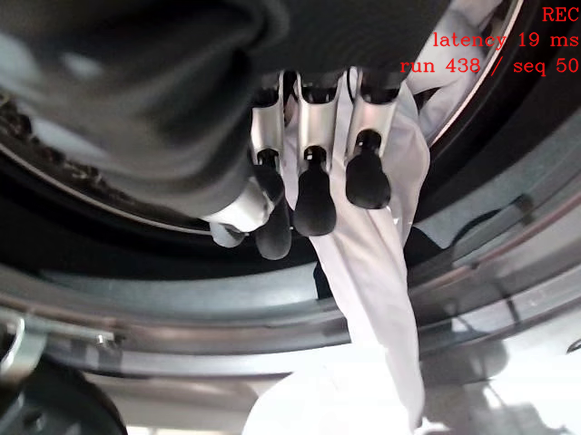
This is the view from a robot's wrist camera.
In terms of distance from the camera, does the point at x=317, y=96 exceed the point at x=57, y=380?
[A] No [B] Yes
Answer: [A] No
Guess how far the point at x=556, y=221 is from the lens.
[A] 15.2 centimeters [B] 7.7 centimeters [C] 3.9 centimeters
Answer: [A] 15.2 centimeters
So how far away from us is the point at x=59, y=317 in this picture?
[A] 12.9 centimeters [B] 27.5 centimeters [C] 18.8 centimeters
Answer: [C] 18.8 centimeters
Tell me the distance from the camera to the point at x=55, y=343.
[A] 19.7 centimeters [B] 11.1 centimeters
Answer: [A] 19.7 centimeters
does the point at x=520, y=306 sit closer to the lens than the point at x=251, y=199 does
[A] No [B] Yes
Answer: [A] No
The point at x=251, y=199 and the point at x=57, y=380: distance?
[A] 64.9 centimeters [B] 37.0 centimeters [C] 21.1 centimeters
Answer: [C] 21.1 centimeters
